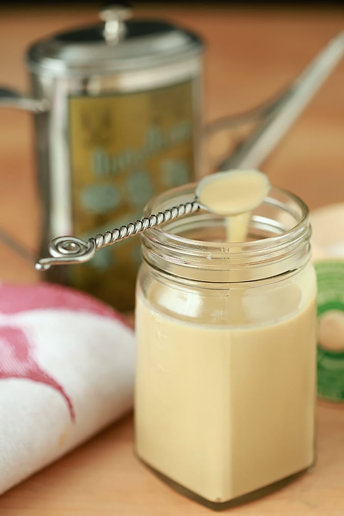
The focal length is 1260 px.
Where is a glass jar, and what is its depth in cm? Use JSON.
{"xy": [225, 350], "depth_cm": 52.7}
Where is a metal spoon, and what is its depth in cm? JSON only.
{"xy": [88, 248], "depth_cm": 50.1}
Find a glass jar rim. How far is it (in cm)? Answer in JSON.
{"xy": [234, 252], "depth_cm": 52.3}
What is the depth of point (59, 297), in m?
0.64
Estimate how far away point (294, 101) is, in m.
0.72
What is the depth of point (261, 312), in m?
0.53
